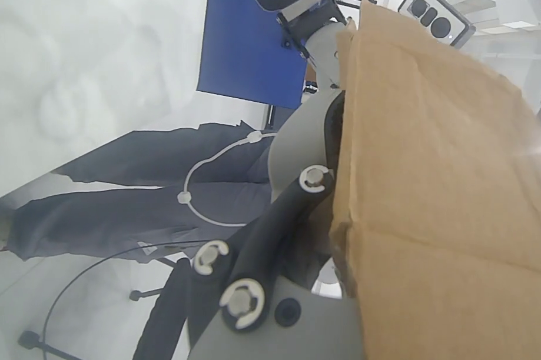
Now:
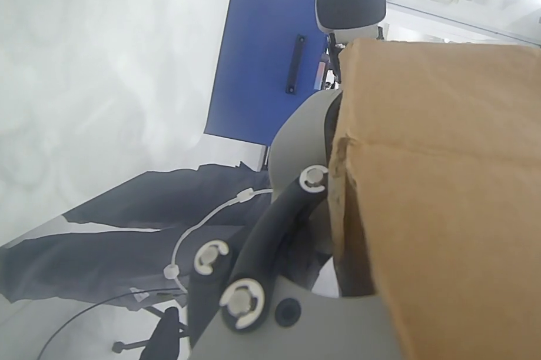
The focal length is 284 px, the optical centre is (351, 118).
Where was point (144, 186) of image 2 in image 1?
[145, 146]
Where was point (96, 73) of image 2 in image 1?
[63, 22]
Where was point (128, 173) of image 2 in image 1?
[114, 131]
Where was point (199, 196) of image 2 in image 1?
[200, 154]
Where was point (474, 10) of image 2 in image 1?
out of view
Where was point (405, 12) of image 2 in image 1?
out of view
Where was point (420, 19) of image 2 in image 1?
out of view
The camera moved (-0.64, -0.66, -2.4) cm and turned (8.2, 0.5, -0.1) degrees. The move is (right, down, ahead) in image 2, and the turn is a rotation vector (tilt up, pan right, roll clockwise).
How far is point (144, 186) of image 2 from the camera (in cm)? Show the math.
Same point in image 1: (145, 146)
Lens distortion: too large to triangulate
Estimated depth ≈ 89.6 cm
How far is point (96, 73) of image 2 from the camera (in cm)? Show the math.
Same point in image 1: (63, 22)
Lens distortion: too large to triangulate
Estimated depth ≈ 25.4 cm
